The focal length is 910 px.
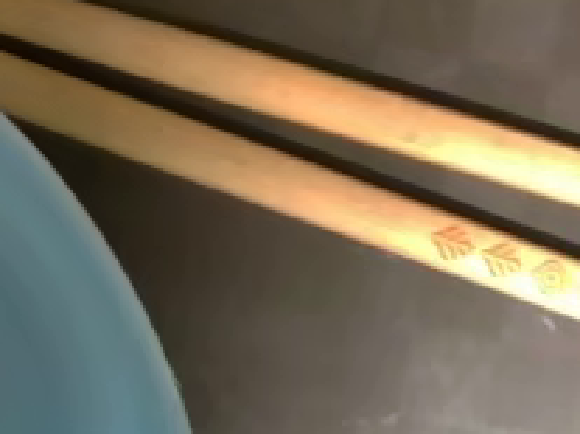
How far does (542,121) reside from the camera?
0.131 meters

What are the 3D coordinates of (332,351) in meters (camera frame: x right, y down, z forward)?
(0.005, 0.019, 0.129)

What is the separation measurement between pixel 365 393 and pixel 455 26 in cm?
5.2

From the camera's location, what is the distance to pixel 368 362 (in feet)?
0.425

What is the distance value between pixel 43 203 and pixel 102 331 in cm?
1.8

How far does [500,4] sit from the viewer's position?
12.8 cm

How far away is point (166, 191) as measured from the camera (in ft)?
0.402

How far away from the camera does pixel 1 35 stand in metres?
0.118

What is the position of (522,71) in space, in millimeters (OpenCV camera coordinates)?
(31, -20, 130)

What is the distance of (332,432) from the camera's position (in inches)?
5.11

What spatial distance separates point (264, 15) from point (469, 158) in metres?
0.033

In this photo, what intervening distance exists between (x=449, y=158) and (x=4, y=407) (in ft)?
0.226

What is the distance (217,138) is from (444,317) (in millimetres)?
41

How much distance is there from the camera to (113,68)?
12.0 centimetres

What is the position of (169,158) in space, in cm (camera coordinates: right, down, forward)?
(-1.6, -0.8, 11.9)

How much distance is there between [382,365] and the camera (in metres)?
0.130

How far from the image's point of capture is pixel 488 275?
0.419 ft
